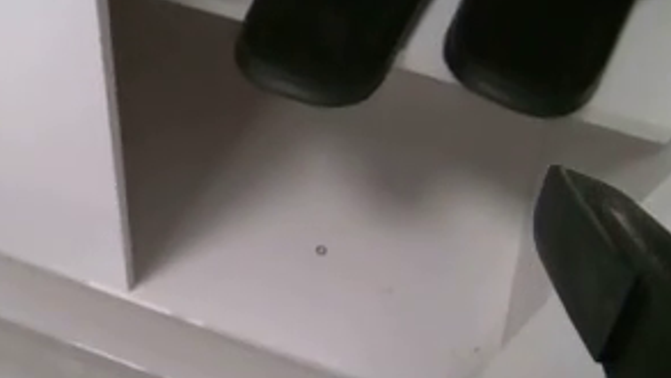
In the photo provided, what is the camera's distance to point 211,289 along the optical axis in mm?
500

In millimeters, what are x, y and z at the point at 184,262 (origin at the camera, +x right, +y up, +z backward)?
(-106, -51, -510)

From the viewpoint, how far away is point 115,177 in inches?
15.09

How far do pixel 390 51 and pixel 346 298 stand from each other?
0.686 feet

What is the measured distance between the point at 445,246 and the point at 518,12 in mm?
211

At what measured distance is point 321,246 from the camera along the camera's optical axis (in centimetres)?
52.5

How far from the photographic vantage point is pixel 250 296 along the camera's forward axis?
0.500 meters

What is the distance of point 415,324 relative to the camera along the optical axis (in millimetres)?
502

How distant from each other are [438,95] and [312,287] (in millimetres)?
188

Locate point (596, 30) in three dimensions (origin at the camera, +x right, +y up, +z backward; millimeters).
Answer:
(114, 70, -359)

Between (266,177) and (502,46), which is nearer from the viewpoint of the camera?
(502,46)

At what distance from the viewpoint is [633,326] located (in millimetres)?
110

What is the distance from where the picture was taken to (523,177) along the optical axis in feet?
1.865

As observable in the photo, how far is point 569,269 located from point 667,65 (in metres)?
0.275

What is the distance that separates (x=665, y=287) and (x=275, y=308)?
40.7cm

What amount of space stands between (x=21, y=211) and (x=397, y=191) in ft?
0.856

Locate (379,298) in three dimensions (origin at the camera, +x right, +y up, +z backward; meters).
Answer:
(0.027, -0.074, -0.508)

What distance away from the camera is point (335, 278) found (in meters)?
0.512

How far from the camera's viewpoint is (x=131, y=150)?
0.554 metres
